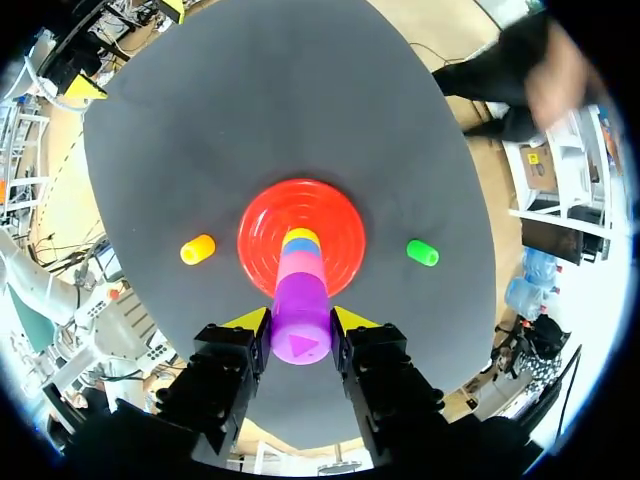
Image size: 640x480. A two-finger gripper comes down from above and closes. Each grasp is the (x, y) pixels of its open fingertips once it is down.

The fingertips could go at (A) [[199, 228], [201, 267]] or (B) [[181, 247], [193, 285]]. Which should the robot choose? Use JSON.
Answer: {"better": "A", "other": "slips"}

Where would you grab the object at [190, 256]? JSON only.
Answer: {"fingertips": [[192, 232], [208, 264]]}

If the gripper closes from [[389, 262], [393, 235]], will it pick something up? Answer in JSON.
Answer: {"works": false, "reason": "misses"}

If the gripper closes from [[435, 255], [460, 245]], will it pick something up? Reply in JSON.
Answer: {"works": false, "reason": "misses"}

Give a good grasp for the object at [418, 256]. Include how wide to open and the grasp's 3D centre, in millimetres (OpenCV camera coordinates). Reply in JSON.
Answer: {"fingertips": [[413, 265], [427, 237]], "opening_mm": 46, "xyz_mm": [162, 26, 273]}

